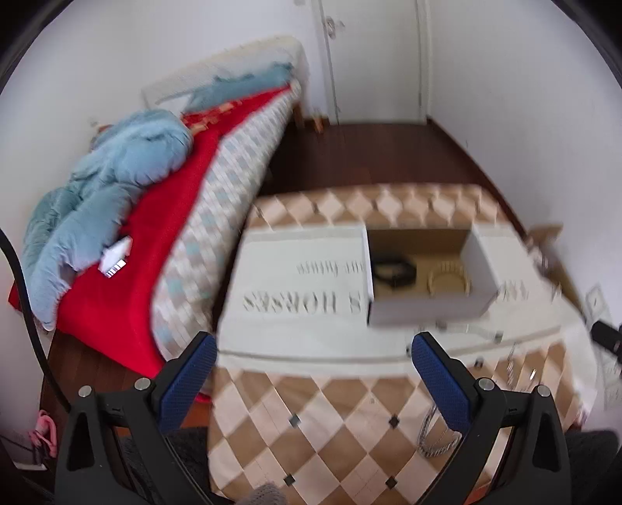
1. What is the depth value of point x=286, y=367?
29.1cm
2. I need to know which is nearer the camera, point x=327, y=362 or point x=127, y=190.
point x=327, y=362
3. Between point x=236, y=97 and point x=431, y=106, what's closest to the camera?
point x=236, y=97
